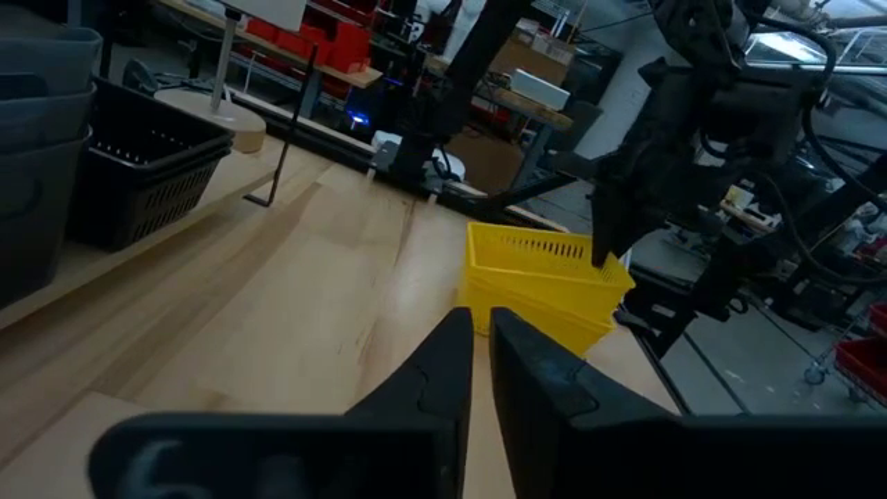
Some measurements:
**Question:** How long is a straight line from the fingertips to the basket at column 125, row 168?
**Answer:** 23.2 centimetres

